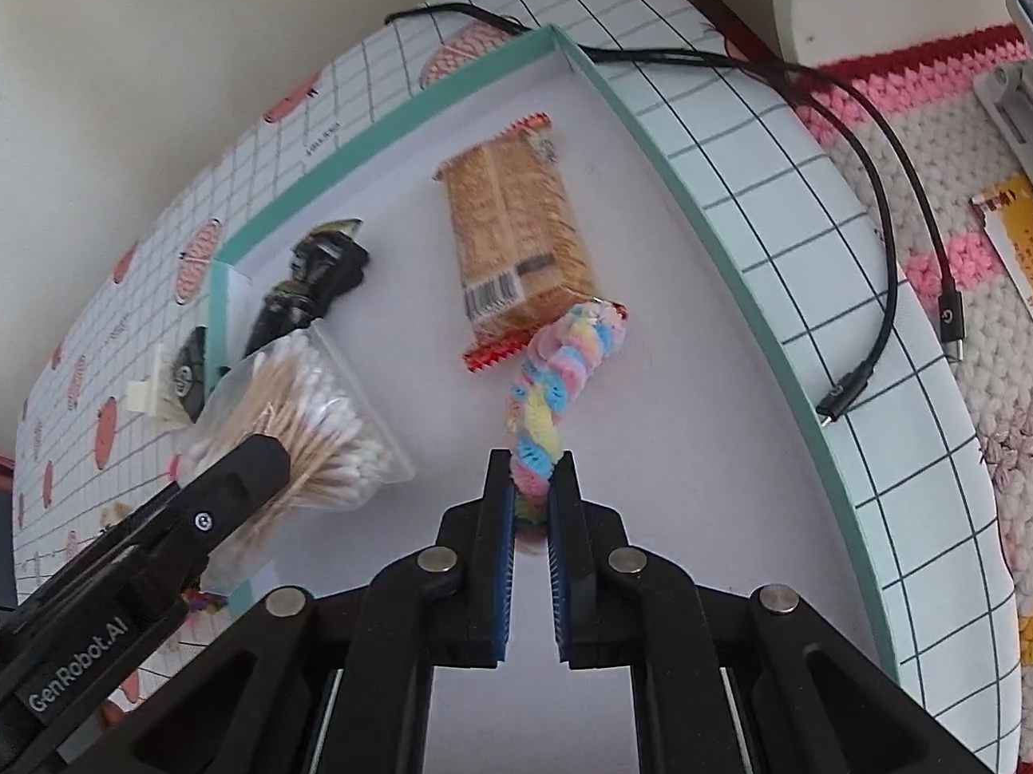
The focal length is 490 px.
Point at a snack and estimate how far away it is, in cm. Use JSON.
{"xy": [521, 257], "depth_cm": 16.2}
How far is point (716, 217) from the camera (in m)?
0.167
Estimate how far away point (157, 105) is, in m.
0.360
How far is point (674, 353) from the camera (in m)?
0.151
